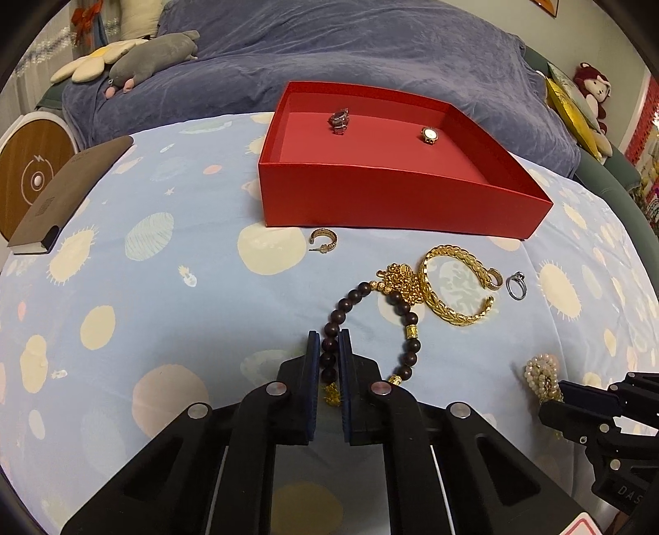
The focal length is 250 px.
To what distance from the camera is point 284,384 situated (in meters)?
0.079

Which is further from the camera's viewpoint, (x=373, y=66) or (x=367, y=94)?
(x=373, y=66)

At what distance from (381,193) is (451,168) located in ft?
0.525

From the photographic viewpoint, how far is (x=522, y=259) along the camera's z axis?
18.0 cm

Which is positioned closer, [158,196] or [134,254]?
[134,254]

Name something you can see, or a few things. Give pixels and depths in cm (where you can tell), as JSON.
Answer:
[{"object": "dark watch", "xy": [339, 120], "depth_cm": 26.2}, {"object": "pearl bracelet", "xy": [542, 372]}, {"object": "brown notebook", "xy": [70, 193]}, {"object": "planet-print cloth", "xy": [173, 296], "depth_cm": 13.3}, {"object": "round dark-bead bracelet", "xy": [373, 329]}, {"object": "gold cuff", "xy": [457, 288], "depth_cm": 15.5}]

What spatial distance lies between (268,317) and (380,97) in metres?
0.325

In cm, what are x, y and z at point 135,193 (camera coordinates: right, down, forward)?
(-19.0, -8.2, 18.5)

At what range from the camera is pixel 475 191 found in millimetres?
148

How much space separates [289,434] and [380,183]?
0.136 m

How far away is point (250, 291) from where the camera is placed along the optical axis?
0.461 feet

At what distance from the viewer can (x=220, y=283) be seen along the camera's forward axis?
14.1 cm

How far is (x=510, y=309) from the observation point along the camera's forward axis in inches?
5.88

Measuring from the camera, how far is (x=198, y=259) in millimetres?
149

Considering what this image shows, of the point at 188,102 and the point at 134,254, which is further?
the point at 188,102

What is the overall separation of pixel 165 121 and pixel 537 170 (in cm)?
99.0

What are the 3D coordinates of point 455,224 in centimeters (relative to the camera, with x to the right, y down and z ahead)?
(9.5, -4.0, 17.5)

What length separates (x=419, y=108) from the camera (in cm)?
29.6
